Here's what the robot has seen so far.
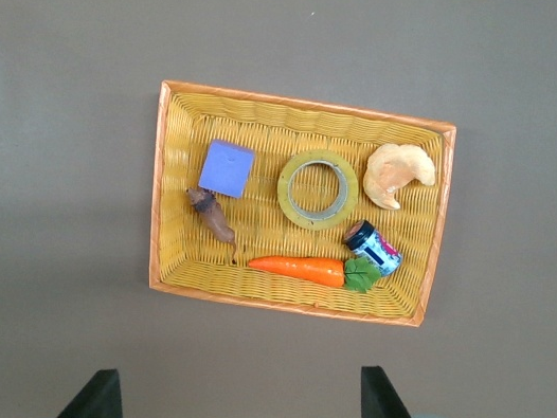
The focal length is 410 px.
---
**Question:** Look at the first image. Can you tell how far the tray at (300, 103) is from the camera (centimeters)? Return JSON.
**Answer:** {"answer_cm": 53.1}

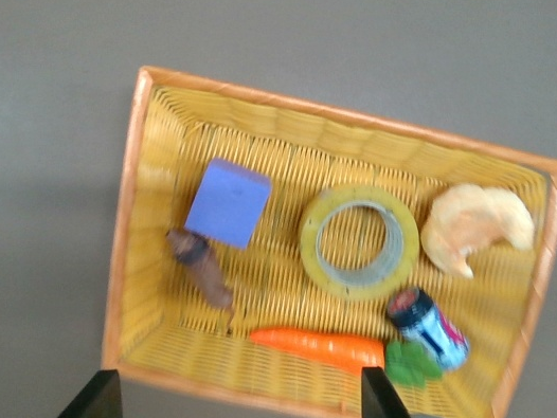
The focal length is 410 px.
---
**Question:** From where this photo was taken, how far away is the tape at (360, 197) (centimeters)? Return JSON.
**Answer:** {"answer_cm": 38.5}

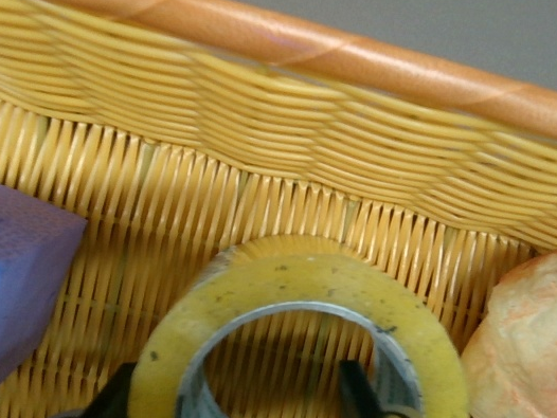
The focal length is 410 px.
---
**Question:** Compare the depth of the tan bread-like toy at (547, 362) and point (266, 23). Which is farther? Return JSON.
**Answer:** {"answer": "tan bread-like toy at (547, 362)"}

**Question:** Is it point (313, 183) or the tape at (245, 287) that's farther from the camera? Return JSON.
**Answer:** {"answer": "point (313, 183)"}

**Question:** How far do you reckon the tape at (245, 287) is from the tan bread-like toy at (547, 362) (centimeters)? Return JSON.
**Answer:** {"answer_cm": 10.4}

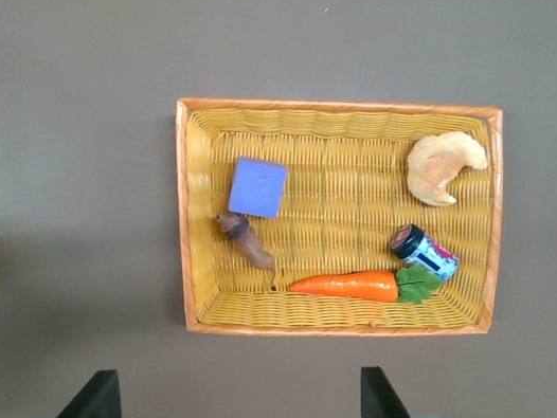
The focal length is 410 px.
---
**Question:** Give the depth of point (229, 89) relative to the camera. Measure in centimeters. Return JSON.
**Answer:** {"answer_cm": 54.0}

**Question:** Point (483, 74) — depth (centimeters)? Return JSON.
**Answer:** {"answer_cm": 55.5}

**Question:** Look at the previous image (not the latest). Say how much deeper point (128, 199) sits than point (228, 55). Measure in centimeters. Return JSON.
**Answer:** {"answer_cm": 5.7}

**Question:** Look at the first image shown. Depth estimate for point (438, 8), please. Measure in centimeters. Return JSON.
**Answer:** {"answer_cm": 58.5}

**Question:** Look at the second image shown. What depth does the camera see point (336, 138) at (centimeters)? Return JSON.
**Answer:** {"answer_cm": 38.6}

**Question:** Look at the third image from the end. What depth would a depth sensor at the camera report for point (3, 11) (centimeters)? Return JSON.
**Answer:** {"answer_cm": 40.2}

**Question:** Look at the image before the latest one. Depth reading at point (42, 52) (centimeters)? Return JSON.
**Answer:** {"answer_cm": 12.4}

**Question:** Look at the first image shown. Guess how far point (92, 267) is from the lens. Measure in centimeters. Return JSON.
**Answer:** {"answer_cm": 62.2}

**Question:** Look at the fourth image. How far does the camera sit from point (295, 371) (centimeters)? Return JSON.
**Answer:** {"answer_cm": 57.8}

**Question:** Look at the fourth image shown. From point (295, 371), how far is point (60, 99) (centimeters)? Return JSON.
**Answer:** {"answer_cm": 48.9}

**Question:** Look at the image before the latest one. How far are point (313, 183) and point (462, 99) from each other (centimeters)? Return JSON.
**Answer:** {"answer_cm": 7.3}

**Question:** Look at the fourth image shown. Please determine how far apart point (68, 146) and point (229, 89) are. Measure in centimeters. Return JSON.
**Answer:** {"answer_cm": 22.5}

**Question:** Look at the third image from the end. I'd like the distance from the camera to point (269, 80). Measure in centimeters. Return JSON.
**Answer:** {"answer_cm": 41.4}

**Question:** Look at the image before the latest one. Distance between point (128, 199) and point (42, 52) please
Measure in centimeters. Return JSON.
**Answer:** {"answer_cm": 6.1}

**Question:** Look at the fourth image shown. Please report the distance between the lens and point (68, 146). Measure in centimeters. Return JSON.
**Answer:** {"answer_cm": 53.5}

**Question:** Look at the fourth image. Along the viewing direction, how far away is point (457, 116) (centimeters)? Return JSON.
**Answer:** {"answer_cm": 49.6}

